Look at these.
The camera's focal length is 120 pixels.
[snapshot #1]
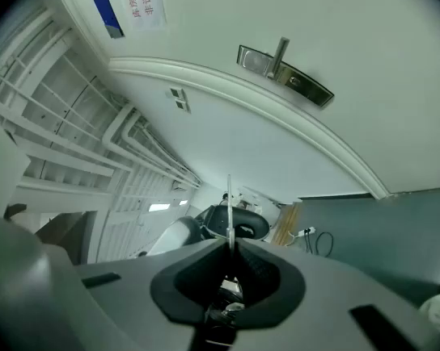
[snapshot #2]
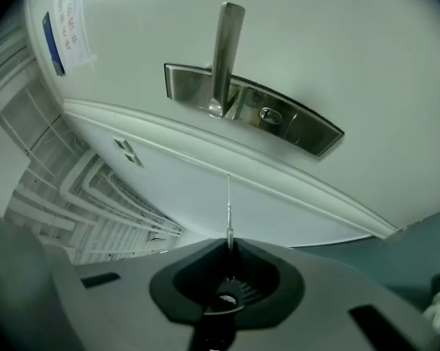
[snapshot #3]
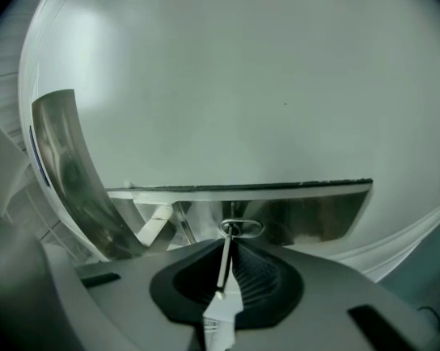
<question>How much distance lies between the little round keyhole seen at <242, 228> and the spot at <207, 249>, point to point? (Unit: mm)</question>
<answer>47 mm.</answer>
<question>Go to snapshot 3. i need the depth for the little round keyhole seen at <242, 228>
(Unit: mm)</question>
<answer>113 mm.</answer>
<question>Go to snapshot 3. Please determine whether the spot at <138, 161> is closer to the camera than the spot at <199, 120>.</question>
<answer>No.</answer>
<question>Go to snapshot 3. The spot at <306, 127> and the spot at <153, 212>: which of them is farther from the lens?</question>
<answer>The spot at <153, 212>.</answer>
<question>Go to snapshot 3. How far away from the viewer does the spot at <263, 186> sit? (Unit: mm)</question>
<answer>93 mm.</answer>
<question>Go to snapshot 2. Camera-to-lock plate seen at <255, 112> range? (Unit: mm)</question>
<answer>185 mm.</answer>
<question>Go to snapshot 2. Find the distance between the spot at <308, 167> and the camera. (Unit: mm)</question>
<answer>235 mm.</answer>
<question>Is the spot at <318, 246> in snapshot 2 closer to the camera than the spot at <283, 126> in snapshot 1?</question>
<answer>No.</answer>
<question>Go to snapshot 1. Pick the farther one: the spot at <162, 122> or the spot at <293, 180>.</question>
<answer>The spot at <162, 122>.</answer>
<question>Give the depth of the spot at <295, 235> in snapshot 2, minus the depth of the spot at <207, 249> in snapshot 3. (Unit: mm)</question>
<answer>636 mm.</answer>
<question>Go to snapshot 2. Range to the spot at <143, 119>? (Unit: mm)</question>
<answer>304 mm.</answer>
